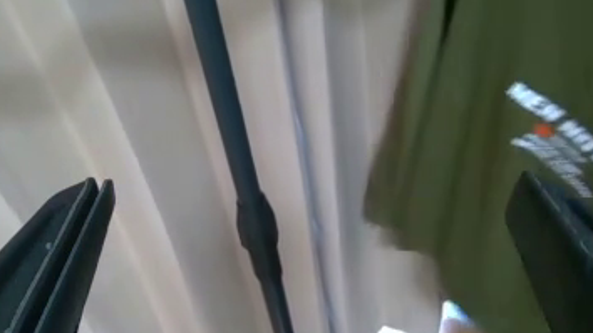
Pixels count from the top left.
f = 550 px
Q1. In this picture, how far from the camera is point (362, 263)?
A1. Close to 884 mm.

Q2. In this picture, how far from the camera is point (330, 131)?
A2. Close to 681 mm.

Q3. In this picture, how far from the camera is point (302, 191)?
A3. Close to 723 mm.

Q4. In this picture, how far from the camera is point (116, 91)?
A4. Close to 573 mm.

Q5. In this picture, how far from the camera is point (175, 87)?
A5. Close to 598 mm.

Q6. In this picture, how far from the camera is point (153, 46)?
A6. Close to 561 mm.

